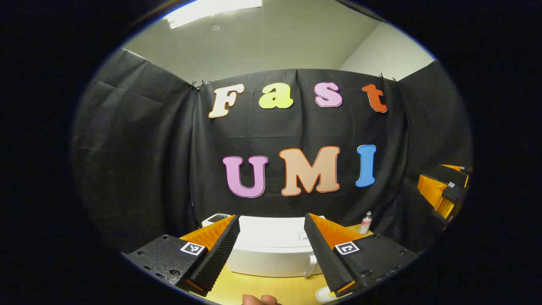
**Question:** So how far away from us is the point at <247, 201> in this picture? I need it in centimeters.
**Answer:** approx. 78.9 cm

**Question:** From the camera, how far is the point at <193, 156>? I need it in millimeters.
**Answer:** approx. 867 mm

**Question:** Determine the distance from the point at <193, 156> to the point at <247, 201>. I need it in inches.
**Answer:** approx. 20.7 in

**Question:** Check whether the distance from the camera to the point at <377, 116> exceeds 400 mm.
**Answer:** yep

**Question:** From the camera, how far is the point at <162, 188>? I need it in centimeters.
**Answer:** approx. 61.9 cm

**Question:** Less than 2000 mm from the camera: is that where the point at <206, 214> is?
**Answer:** yep

